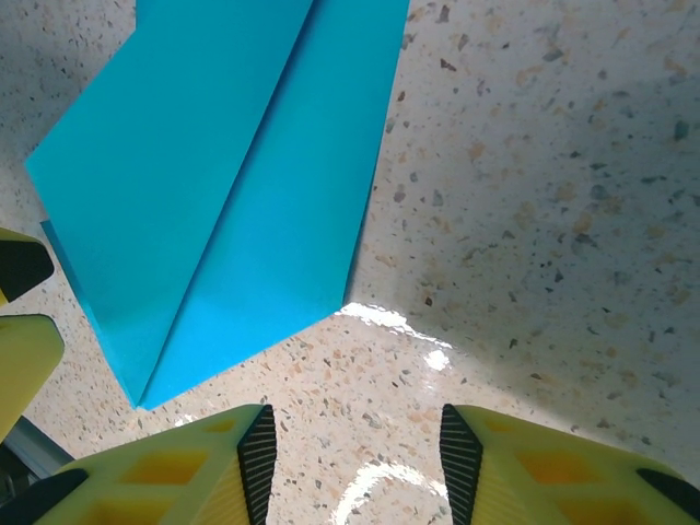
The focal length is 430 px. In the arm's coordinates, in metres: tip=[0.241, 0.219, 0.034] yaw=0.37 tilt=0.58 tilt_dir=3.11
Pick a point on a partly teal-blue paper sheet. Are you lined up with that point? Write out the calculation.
Partly teal-blue paper sheet: at (270, 272)
Where the gripper would land: (411, 371)
Offset right in the picture ≈ -0.047 m
Offset up in the picture ≈ 0.022 m
Picture right, in the arm's axes = (cos(yaw), sin(yaw)) = (cos(0.37), sin(0.37)) = (0.932, 0.362)
Picture up, in the arm's axes = (-sin(yaw), cos(yaw)) = (-0.362, 0.932)
Move = offset right · picture right + offset up · picture up = -0.047 · (0.932, 0.362) + 0.022 · (-0.362, 0.932) = (-0.052, 0.003) m
Target = tip + move = (0.241, 0.219) + (-0.052, 0.003) = (0.189, 0.222) m
Distance to move = √((-0.052)² + 0.003²) = 0.052 m
Lined up (within 0.02 m)? 0.052 ≥ 0.02, so no
